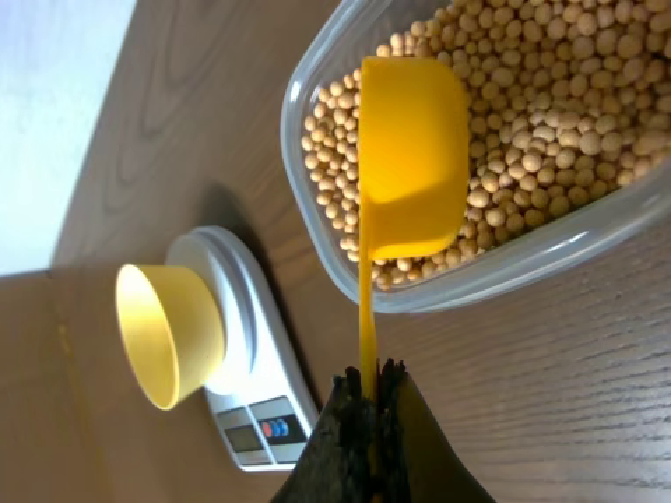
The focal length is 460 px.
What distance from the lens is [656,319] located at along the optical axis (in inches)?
6.81

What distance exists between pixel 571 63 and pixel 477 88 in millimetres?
33

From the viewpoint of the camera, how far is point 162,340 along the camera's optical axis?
1.384 feet

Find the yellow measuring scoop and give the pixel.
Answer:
[411, 161]

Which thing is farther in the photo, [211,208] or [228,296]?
[211,208]

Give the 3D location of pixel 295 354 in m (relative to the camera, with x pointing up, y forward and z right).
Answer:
(-0.082, 0.364, -0.031)

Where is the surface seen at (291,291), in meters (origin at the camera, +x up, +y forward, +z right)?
(-0.031, 0.356, -0.034)

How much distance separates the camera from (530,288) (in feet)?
0.691

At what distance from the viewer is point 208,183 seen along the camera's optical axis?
1.395ft

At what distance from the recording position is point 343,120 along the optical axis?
19.0 centimetres

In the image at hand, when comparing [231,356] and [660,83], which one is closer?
[660,83]

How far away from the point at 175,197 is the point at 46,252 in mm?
673

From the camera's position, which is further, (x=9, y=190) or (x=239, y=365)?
(x=9, y=190)

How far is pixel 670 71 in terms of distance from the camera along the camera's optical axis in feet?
0.431

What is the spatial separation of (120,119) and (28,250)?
1.822ft

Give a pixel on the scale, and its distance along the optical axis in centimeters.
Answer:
(260,405), 37.8 centimeters

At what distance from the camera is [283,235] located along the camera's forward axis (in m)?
0.351

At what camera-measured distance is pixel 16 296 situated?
1.025m

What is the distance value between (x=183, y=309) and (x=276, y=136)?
14.5 cm
